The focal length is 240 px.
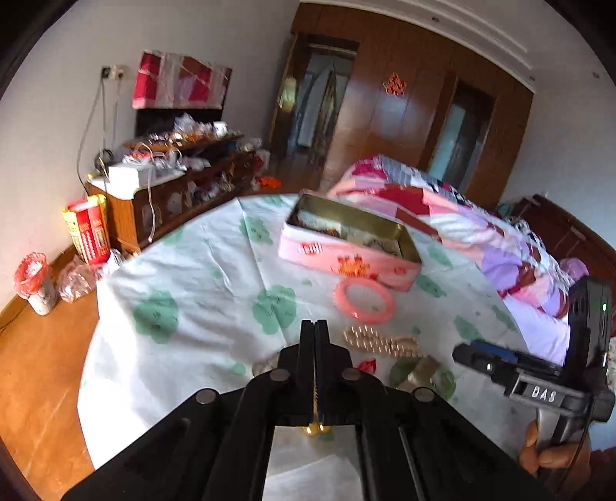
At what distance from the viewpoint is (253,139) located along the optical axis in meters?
1.788

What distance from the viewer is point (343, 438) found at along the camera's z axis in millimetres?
138

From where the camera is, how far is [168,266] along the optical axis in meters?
0.231

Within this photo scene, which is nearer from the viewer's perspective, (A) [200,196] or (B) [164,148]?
(B) [164,148]

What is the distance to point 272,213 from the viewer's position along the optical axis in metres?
0.399

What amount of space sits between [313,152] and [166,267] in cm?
420.7

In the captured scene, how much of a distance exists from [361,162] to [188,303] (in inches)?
73.31

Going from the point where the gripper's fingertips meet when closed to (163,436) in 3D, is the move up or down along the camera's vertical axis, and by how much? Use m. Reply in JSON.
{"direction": "down", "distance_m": 0.017}

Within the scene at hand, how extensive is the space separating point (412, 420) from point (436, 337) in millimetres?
233

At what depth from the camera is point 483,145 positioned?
2137 millimetres

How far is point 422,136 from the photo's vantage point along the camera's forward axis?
8.296 feet

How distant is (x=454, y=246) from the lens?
0.653 metres

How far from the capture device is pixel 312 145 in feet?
12.866

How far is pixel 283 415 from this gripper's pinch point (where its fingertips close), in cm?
6.5

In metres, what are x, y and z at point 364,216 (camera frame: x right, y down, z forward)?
(0.100, -0.092, 0.422)

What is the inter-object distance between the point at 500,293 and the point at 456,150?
3.471m

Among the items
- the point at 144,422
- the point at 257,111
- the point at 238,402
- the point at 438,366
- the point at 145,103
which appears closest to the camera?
the point at 238,402

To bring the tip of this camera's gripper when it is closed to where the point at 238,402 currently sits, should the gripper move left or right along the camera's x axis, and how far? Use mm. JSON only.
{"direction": "left", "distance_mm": 24}

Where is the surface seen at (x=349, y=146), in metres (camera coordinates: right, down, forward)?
(0.526, -1.606, 2.876)

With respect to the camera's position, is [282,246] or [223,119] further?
[223,119]

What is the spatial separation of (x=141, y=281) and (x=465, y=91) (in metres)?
4.261

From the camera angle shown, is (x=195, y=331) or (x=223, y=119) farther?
(x=223, y=119)

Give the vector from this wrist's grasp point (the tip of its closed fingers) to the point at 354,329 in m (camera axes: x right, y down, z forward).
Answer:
(0.046, 0.031, 0.109)

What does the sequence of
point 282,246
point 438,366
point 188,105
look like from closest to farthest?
1. point 438,366
2. point 282,246
3. point 188,105

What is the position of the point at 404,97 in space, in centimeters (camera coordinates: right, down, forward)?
(121.3, -217.3, 230.4)

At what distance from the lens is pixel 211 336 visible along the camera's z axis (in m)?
0.183

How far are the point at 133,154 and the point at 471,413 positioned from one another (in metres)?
1.636
